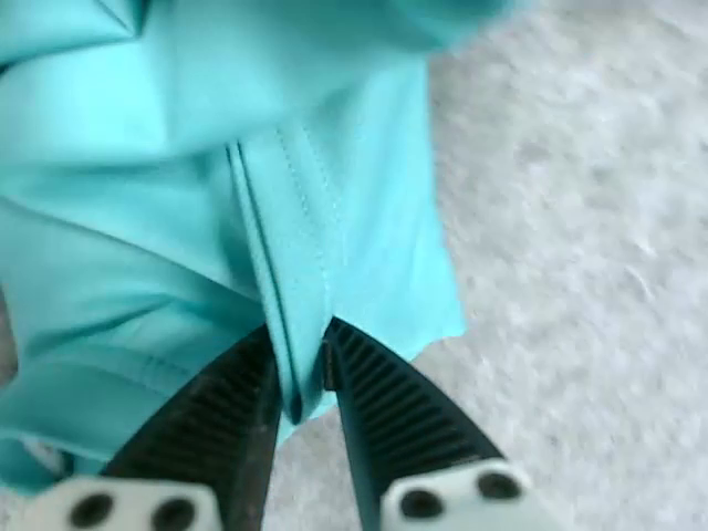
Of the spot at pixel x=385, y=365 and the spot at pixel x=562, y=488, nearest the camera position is the spot at pixel x=385, y=365.
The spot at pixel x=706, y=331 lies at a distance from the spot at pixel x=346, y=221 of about 0.17 meters.
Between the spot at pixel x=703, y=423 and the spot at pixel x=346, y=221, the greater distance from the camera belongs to the spot at pixel x=703, y=423.
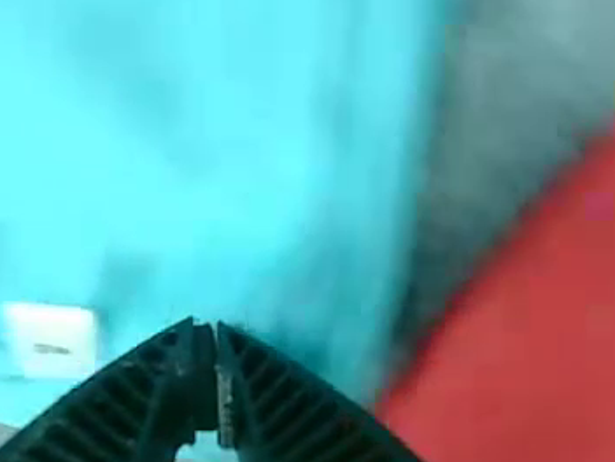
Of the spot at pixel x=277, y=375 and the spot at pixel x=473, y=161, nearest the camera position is the spot at pixel x=277, y=375.
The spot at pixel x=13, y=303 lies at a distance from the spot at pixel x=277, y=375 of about 0.08 meters.
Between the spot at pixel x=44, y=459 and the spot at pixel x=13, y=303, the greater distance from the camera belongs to the spot at pixel x=13, y=303.
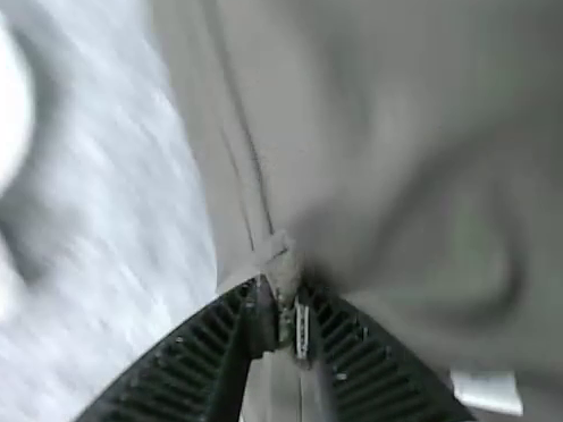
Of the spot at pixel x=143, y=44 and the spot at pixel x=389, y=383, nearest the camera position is the spot at pixel x=389, y=383.
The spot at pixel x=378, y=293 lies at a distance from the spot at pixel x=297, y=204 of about 0.04 meters.
